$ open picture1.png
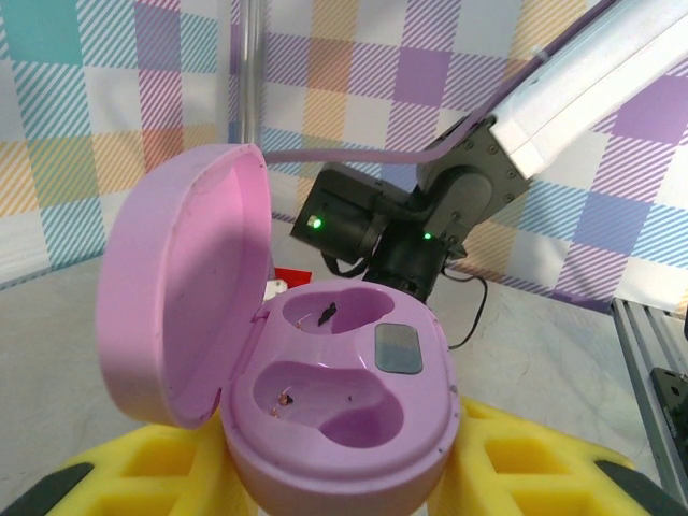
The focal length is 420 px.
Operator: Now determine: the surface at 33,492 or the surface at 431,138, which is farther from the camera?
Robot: The surface at 431,138.
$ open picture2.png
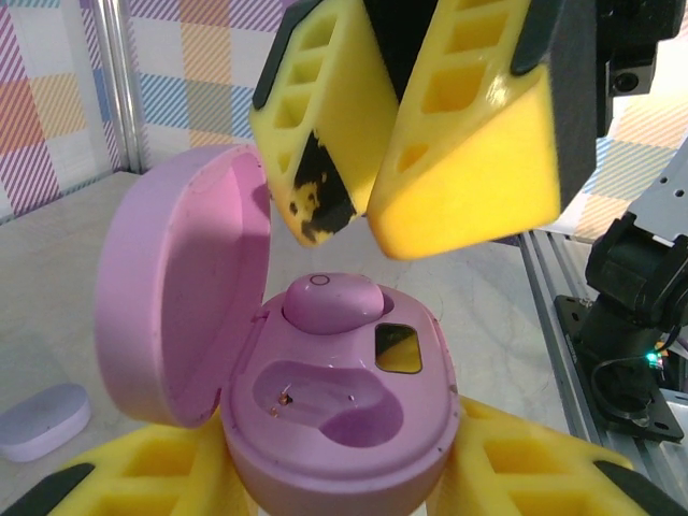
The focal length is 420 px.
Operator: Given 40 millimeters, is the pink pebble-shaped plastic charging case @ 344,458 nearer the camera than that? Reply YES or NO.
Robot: NO.
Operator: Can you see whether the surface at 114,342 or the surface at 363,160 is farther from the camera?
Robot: The surface at 363,160.
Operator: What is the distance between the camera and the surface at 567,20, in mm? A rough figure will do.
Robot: 68 millimeters.
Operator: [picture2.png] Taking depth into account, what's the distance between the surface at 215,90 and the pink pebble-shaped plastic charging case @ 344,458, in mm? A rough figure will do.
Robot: 782 millimeters.
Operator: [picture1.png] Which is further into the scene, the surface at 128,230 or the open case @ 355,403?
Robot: The open case @ 355,403.
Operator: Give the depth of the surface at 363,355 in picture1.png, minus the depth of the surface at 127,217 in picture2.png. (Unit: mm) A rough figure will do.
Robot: 25 millimeters.
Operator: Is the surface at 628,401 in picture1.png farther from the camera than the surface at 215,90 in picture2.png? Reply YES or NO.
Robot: NO.
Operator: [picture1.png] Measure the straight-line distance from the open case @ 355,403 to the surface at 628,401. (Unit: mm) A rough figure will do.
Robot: 515 millimeters.
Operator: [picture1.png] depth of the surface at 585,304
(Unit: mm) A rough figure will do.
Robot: 725 millimeters.
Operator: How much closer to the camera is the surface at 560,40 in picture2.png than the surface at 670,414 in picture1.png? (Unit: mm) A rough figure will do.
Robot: 365 millimeters.
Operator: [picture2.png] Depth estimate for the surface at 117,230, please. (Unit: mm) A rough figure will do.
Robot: 49 millimeters.
